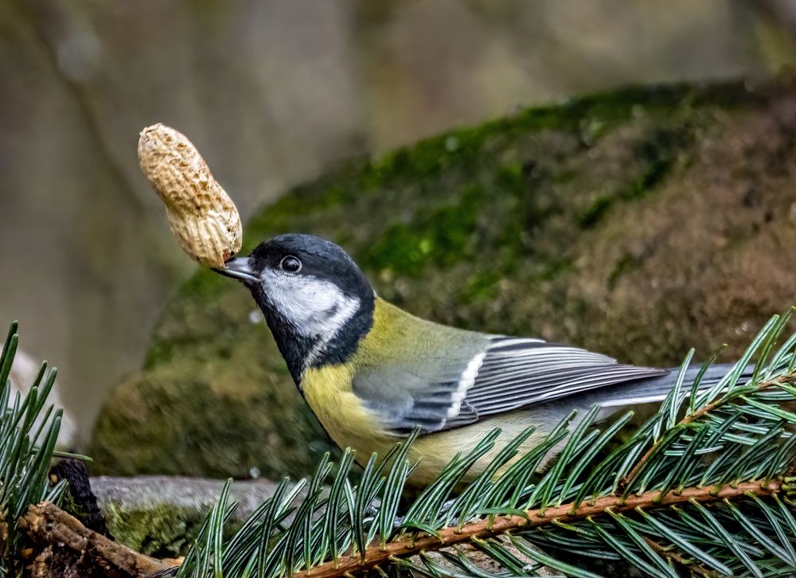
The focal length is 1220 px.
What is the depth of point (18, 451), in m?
0.21
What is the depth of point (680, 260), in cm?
34.3
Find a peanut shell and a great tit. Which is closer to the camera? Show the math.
Peanut shell: pixel (189, 196), depth ≈ 26.8 cm
Great tit: pixel (419, 361), depth ≈ 31.2 cm
Depths: 26.8 < 31.2
Closer: peanut shell
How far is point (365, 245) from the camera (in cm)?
39.3
